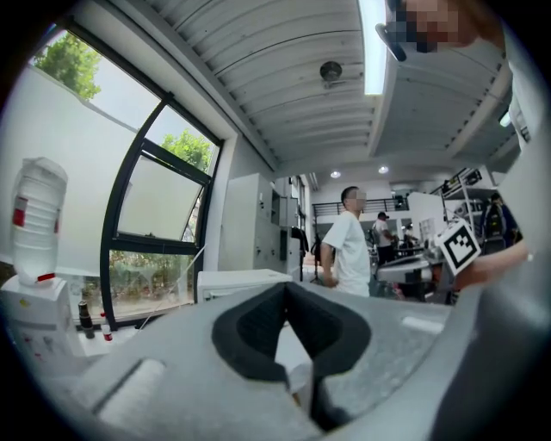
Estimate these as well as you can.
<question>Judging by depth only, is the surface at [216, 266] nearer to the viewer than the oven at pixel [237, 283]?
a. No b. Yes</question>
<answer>a</answer>
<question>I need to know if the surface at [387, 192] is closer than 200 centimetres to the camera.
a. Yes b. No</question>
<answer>b</answer>
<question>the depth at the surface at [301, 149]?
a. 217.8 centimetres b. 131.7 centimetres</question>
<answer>a</answer>
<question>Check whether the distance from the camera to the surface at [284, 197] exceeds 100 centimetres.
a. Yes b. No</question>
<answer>a</answer>
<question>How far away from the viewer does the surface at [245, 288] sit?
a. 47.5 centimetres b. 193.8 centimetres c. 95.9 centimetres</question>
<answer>a</answer>
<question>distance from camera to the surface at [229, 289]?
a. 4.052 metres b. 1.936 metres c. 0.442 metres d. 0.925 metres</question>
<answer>c</answer>
